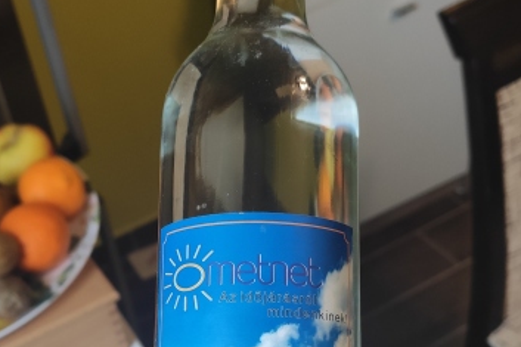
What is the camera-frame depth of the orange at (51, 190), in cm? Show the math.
Edges: (16, 187), (85, 187)
Actual size parallel to the image plane ≈ 7.2 cm
Apparent size = 85 − 16 = 69 px
Focal length ≈ 850 px
Distance = focal length × actual size ÷ apparent size = 850 × 7.2 ÷ 69 = 88.7 cm
